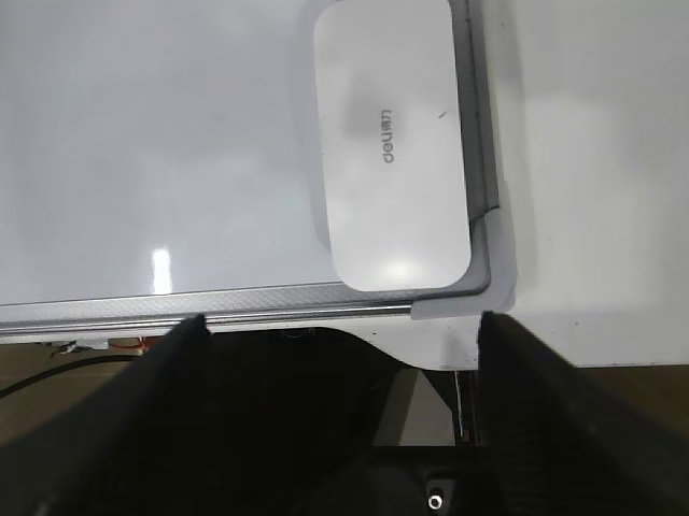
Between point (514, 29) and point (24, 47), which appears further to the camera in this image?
point (24, 47)

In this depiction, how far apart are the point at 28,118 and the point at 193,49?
10.9cm

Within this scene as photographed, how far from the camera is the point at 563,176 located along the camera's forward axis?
0.820ft

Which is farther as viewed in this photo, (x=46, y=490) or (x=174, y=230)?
(x=174, y=230)

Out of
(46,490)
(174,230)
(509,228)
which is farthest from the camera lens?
(174,230)

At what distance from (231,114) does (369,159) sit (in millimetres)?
93

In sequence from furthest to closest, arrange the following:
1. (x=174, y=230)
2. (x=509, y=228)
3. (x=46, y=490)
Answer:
1. (x=174, y=230)
2. (x=509, y=228)
3. (x=46, y=490)

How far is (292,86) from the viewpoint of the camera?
0.893ft

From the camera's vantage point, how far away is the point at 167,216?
28.8 cm

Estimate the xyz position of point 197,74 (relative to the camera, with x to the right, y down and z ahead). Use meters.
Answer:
(-0.080, -0.088, 0.284)

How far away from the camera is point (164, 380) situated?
0.090 m

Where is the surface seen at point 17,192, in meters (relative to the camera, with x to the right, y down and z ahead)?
(-0.191, -0.026, 0.310)

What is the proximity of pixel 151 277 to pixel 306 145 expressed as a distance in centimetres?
11.2

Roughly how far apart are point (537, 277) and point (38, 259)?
0.898 feet

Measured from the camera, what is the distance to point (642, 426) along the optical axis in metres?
0.074

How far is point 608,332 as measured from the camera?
248 millimetres

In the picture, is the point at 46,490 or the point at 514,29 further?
the point at 514,29

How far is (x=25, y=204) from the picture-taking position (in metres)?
0.308

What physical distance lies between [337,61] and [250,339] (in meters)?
0.153

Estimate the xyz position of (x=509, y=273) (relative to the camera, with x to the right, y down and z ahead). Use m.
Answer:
(0.074, 0.016, 0.240)

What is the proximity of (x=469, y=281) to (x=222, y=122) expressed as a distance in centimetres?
15.2

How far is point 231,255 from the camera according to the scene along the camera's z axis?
28.0cm

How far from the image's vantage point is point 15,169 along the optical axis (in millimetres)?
310
